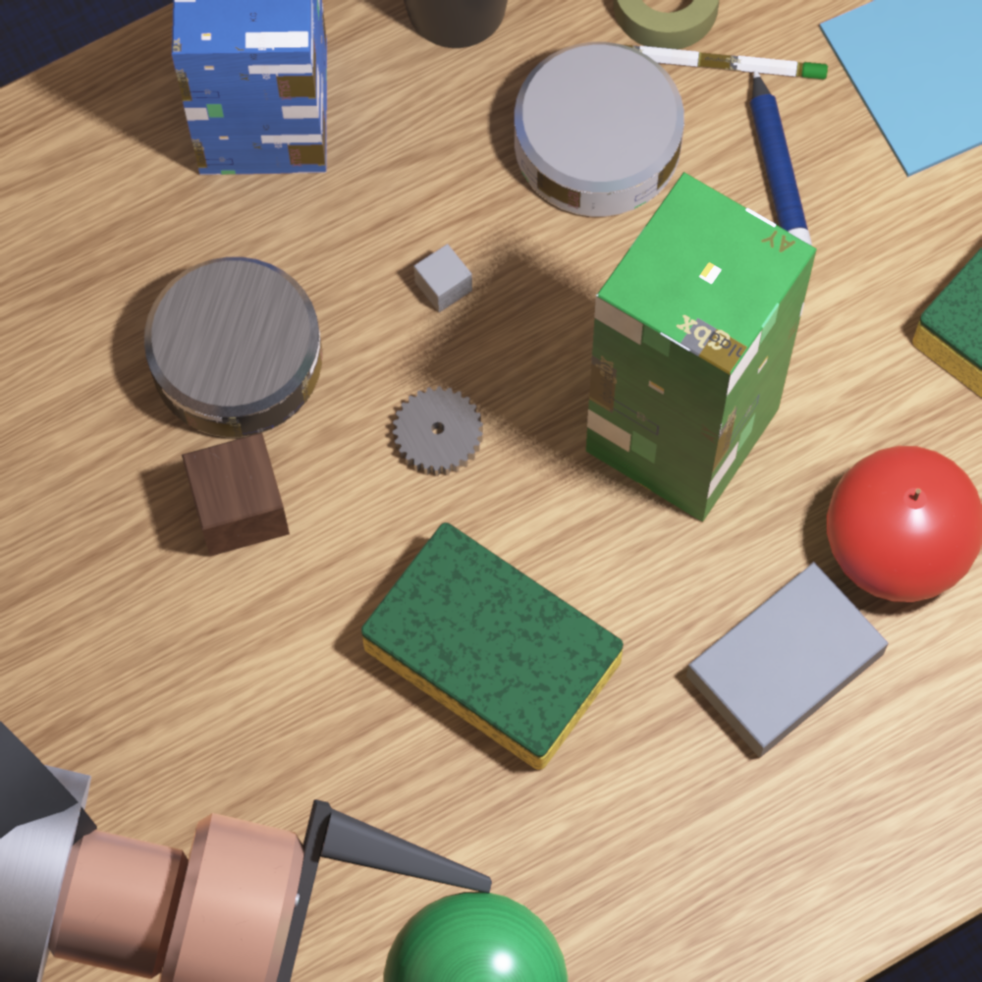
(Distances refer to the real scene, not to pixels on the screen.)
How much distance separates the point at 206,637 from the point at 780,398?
0.300 m

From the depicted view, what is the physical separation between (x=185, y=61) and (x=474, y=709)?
33.3cm

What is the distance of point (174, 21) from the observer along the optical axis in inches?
51.00

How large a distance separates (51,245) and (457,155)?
0.690 ft

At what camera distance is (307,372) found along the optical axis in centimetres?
133.4

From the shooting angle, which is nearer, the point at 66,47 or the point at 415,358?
the point at 415,358

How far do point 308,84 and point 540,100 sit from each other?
12.7 cm

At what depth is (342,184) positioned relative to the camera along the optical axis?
1405 millimetres

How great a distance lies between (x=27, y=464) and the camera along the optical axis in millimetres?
1352

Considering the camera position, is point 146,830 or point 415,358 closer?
point 146,830

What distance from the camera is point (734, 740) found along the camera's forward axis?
1.301 metres

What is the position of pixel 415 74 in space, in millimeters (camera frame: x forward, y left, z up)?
(1426, 39, 215)

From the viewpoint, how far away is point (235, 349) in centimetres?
133.5

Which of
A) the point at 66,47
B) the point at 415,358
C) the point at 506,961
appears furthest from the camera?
the point at 66,47

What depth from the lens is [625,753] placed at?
1.299 m

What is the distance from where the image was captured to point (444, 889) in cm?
127.7

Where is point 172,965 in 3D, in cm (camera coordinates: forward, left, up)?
(94.8, 10.9, -16.3)
